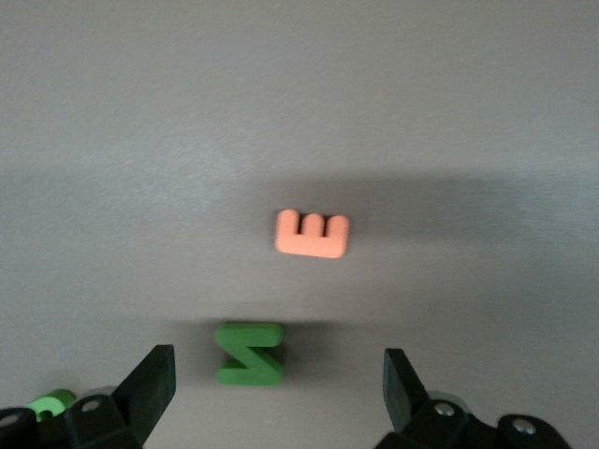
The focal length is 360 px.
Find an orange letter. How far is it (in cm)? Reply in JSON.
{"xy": [311, 242], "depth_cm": 16.9}
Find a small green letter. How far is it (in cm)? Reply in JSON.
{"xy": [255, 367], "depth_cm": 17.6}
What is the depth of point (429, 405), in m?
0.107
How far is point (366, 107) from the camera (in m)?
0.168
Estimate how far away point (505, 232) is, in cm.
17.2
